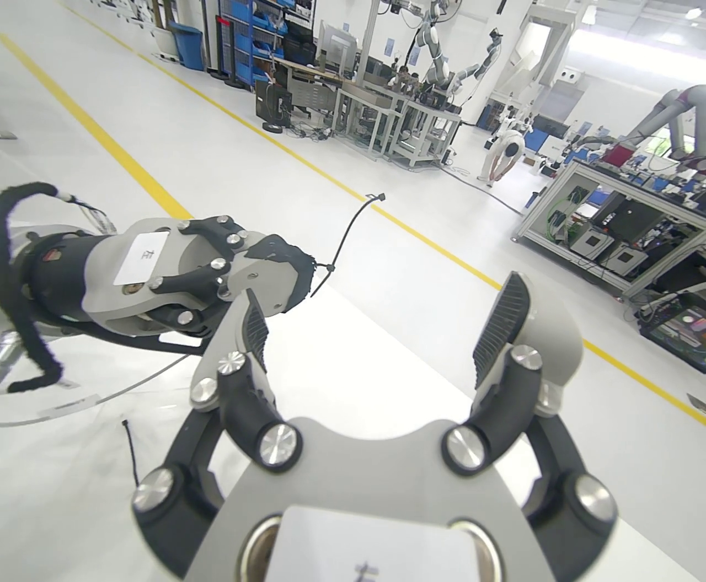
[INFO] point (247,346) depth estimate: 0.3 ft.
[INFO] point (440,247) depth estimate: 7.4 ft.
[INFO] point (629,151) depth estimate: 7.6 ft.
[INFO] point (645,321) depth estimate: 7.1 ft.
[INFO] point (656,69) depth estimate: 12.5 ft.
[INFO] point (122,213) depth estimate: 4.6 ft.
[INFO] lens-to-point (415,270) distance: 6.1 ft.
